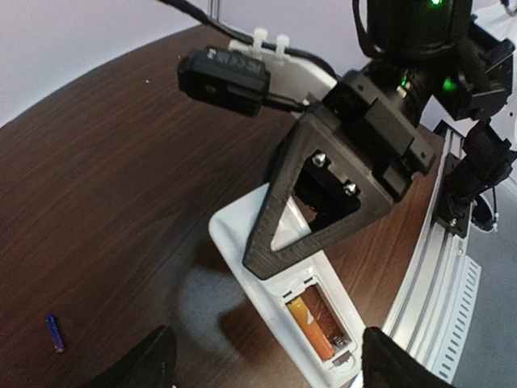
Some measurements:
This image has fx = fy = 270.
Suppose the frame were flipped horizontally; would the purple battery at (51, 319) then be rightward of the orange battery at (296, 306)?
Yes.
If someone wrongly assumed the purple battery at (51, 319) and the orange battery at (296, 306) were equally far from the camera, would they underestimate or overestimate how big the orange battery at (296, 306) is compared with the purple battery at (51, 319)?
Overestimate.
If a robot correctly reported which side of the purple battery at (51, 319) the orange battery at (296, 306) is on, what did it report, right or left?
Right.
